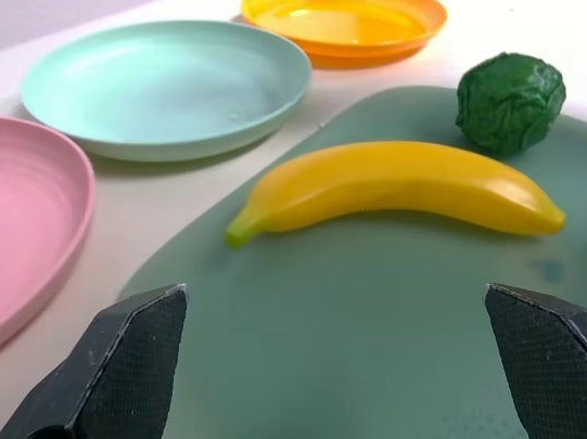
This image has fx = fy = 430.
Which appears later when sweeping across the photo from right to left, the banana or the bumpy dark green ball?
Answer: the banana
If a robot correctly reported which side of the banana the bumpy dark green ball is on, what did it report, right or left?
Answer: right
Reading the picture upward from its lower edge, which comes last, the bumpy dark green ball or the banana?
Answer: the bumpy dark green ball
Sweeping upward from the bottom border of the picture, would the bumpy dark green ball be reached after the banana?
Answer: yes
